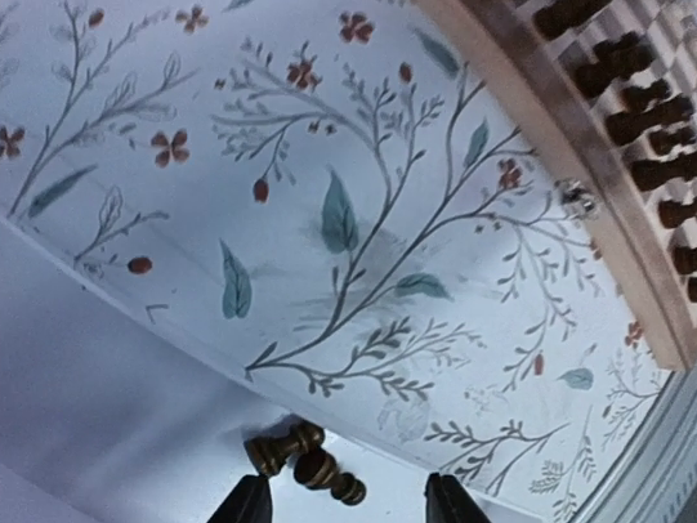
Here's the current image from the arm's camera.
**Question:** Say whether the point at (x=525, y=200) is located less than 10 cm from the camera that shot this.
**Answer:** No

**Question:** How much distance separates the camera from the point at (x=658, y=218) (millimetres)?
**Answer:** 203 mm

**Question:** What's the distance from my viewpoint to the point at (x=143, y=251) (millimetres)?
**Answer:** 136 mm

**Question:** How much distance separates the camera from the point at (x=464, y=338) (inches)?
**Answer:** 7.0 in

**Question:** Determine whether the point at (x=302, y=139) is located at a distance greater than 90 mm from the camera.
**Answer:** Yes

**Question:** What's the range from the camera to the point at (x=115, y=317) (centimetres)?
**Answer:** 13.0 cm

